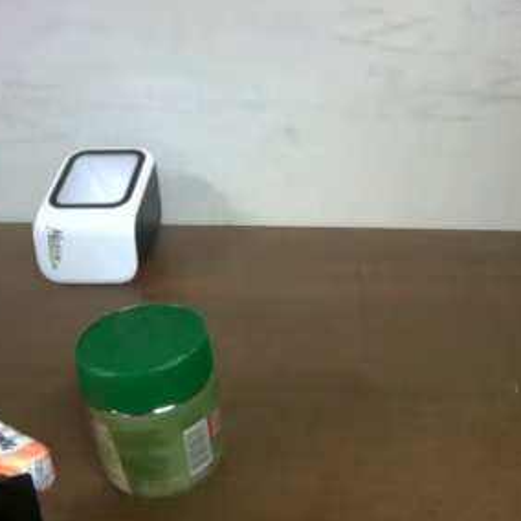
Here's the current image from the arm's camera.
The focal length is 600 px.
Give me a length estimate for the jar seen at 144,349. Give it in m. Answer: 0.099
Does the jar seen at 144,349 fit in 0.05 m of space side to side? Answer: no
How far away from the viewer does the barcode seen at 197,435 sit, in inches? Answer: 12.0
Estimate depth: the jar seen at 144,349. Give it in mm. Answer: 290
